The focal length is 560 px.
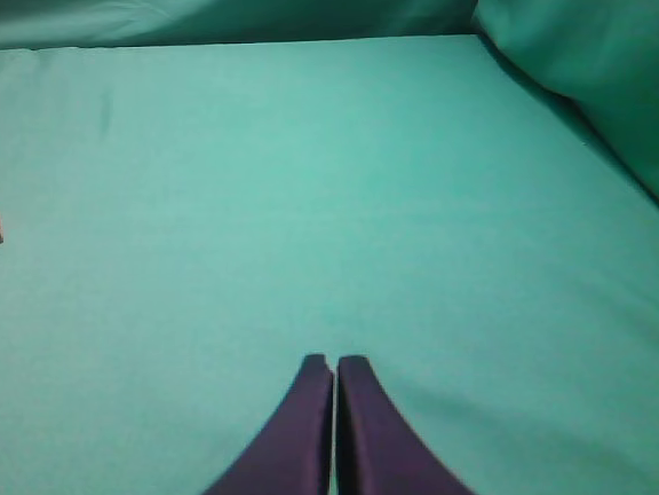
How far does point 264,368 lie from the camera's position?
273 millimetres

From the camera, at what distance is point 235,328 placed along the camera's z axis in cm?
29.4

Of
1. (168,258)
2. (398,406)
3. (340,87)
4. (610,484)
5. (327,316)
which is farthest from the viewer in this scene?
(340,87)

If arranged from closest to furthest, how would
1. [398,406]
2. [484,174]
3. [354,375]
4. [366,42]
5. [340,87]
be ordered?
[354,375], [398,406], [484,174], [340,87], [366,42]

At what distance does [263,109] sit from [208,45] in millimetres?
188

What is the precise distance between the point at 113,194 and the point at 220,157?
0.270ft

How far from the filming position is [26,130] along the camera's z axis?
476 millimetres

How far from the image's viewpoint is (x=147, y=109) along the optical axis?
1.643 feet

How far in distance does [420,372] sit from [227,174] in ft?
0.711

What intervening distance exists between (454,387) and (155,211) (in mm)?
228

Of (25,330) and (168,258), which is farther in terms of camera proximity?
(168,258)

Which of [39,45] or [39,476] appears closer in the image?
[39,476]

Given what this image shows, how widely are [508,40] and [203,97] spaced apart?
1.024ft

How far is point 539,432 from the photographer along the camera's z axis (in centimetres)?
24.0

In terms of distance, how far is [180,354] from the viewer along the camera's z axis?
28.2cm

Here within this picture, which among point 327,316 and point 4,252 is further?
point 4,252

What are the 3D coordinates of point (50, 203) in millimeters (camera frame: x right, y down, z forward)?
(-190, -30, 388)

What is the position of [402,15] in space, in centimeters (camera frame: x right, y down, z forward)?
(8.8, -28.1, 67.2)

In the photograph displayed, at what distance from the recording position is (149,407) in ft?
0.849

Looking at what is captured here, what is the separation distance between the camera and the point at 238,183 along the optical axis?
1.312 feet

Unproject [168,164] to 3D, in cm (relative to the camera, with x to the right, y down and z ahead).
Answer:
(-12.1, -6.3, 42.4)

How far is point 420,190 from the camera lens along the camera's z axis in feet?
1.269

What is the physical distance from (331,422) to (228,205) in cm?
29.5
